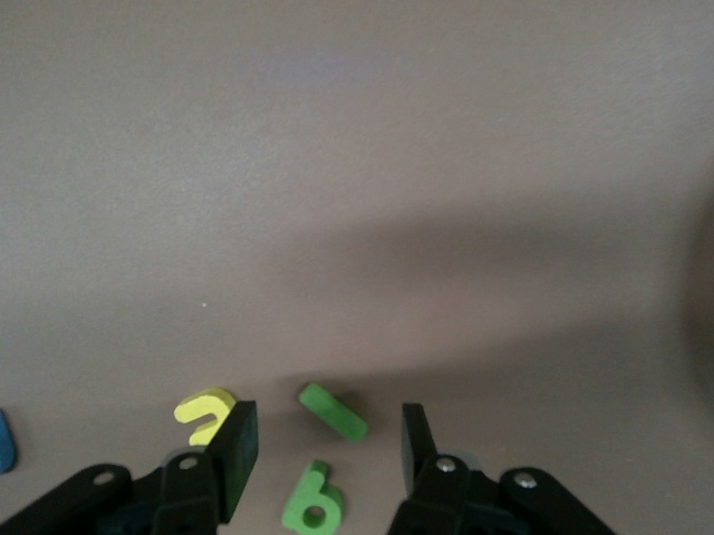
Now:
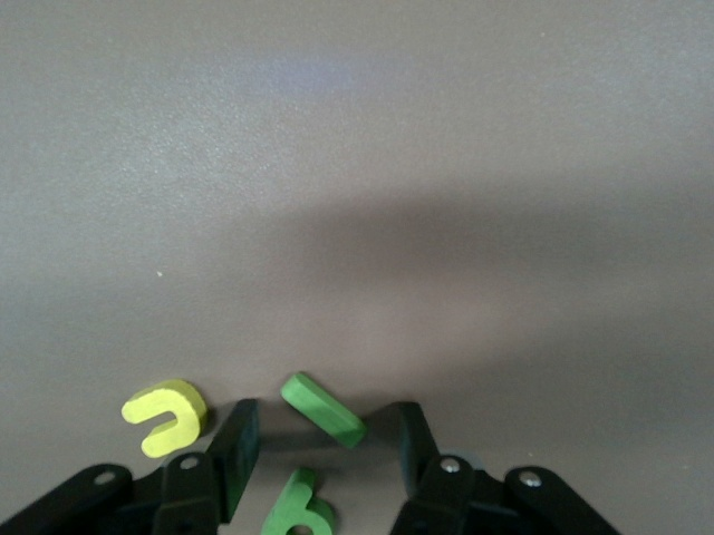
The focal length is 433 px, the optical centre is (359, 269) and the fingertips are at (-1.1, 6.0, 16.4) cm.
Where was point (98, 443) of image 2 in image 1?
[156, 438]
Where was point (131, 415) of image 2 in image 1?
[181, 416]
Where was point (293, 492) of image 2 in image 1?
[309, 478]
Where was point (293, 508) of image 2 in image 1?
[309, 492]
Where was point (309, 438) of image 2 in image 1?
[321, 434]
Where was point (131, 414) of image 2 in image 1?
[181, 415]
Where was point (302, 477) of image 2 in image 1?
[316, 466]
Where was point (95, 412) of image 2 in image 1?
[151, 414]
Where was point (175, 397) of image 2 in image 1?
[216, 402]
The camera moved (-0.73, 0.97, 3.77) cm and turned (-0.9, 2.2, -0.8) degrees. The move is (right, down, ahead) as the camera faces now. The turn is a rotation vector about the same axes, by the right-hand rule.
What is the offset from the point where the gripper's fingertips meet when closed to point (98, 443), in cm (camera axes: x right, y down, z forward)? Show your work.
In image 1: (156, 438)
Lens distortion: small
Without the rotation = (156, 438) rotated by (0.9, -2.2, 0.8) degrees = (134, 430)
Parallax in x = 134 - 98 = 36 px
Pixels from centre = 134 - 359 = -225 px
Depth = (focal length · move right - pixels from centre · move ahead) / parallax = (433 · (-0.73) - (-225) · 3.77) / 36 = (-316.09 - (-848.25)) / 36 = 532.16 / 36 = 14.8 cm
Right of the camera = (x - centre x) · depth / focal length = (98 - 359) · 14.8 / 433 = -8.9 cm
Down from the camera = (y - centre y) · depth / focal length = (443 - 269) · 14.8 / 433 = 5.9 cm
Offset = (right, down, depth) - fingertips = (-8.9, 5.9, 14.8) - (-1.1, 6.0, 16.4) = (-7.8, -0.1, -1.6) cm
Is that point where the fingertips would close? no
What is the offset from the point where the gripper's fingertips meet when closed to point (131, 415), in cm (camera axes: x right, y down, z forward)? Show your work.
In image 1: (181, 416)
Lens distortion: small
Without the rotation = (181, 416) rotated by (0.9, -2.2, 0.8) degrees = (160, 408)
Parallax in x = 160 - 131 = 29 px
Pixels from centre = 160 - 359 = -199 px
Depth = (focal length · move right - pixels from centre · move ahead) / parallax = (433 · (-0.73) - (-199) · 3.77) / 29 = (-316.09 - (-750.23)) / 29 = 434.14 / 29 = 15.0 cm
Right of the camera = (x - centre x) · depth / focal length = (131 - 359) · 15.0 / 433 = -7.9 cm
Down from the camera = (y - centre y) · depth / focal length = (415 - 269) · 15.0 / 433 = 5.1 cm
Offset = (right, down, depth) - fingertips = (-7.9, 5.1, 15.0) - (-1.1, 6.0, 16.4) = (-6.8, -0.9, -1.4) cm
Is that point where the fingertips would close? no
